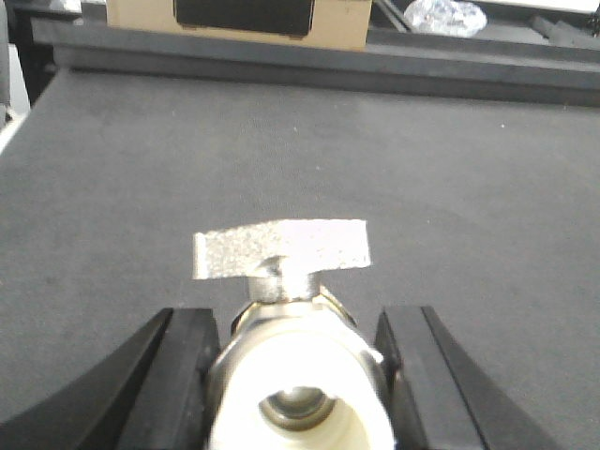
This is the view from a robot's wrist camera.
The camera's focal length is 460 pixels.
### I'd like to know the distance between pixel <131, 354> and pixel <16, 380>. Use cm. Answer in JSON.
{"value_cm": 34.7}

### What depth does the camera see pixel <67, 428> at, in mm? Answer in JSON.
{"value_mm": 71}

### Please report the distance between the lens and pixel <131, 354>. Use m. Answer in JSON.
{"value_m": 0.096}

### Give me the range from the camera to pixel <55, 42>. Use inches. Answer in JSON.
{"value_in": 32.2}

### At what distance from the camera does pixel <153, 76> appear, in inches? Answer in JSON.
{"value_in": 34.8}

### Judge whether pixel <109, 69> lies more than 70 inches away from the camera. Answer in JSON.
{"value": false}

